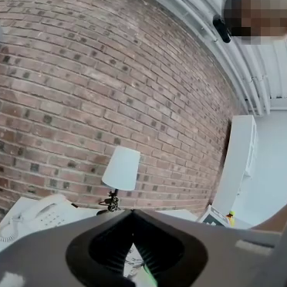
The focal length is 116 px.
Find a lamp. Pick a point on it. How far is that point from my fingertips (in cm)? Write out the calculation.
Where the fingertips would meet: pixel (142, 207), depth ≈ 11.0 cm
Lamp: pixel (120, 168), depth ≈ 48.0 cm
Forward = object depth - fingertip depth = 48.0 - 11.0 = 37.0 cm
Right of the fingertips ≈ -6.7 cm
Down from the fingertips ≈ 0.8 cm
Straight-line distance = sqrt(forward^2 + right^2 + down^2) = sqrt(37.0^2 + (-6.7)^2 + 0.8^2) = 37.6 cm
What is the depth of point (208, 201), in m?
1.31
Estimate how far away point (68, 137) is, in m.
0.51
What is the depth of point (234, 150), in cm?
114.4
